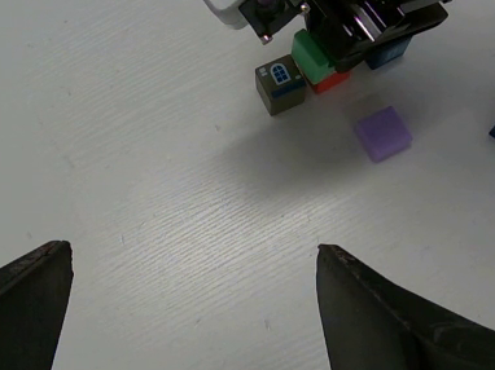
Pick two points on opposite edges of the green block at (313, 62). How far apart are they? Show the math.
Actual size ≈ 3.5 cm
Opposite edges: (294, 36), (325, 78)
Apparent size = √((325 - 294)² + (78 - 36)²) = 52 px
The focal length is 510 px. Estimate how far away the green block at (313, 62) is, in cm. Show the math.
Depth = focal length · actual size / apparent size = 510 · 3.5 / 52 = 34.3 cm
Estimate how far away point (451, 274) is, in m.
0.351
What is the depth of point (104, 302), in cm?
37.2
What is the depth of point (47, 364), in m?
0.130
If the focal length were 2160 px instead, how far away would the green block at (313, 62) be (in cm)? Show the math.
Depth = focal length · actual size / apparent size = 2160 · 3.5 / 52 = 145.4 cm
